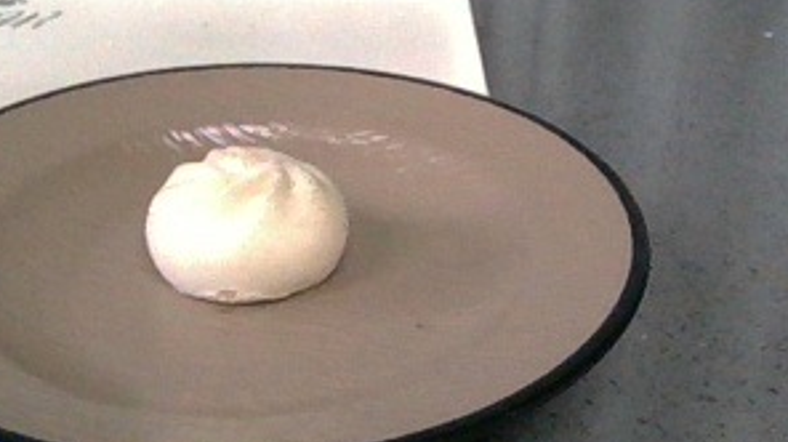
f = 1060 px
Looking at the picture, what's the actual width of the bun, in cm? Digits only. 5.8
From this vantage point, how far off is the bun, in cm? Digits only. 29.3
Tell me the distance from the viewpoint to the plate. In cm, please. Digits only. 31.5
